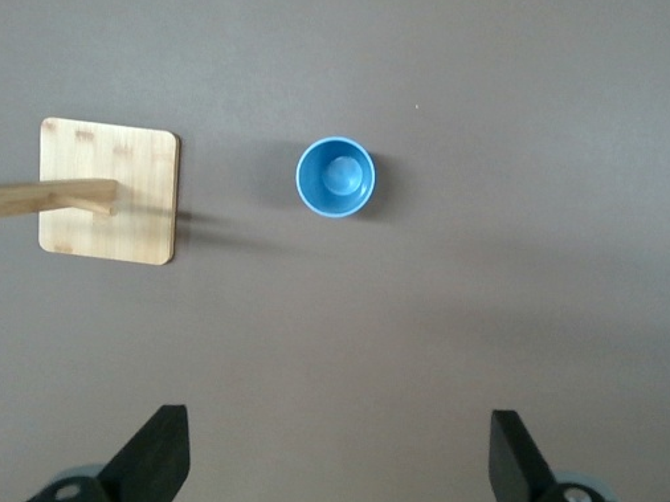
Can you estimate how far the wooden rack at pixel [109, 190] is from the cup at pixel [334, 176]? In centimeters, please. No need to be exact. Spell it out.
twenty-six centimetres
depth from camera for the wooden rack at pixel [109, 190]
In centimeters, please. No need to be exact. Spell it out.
sixty-one centimetres
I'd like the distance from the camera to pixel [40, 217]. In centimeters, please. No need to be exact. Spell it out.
sixty-four centimetres
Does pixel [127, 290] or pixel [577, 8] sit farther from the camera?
pixel [127, 290]
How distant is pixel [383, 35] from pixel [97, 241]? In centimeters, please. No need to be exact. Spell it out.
forty-two centimetres
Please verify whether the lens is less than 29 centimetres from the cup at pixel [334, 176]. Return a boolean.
false
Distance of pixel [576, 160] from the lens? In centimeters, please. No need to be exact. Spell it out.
fifty-nine centimetres
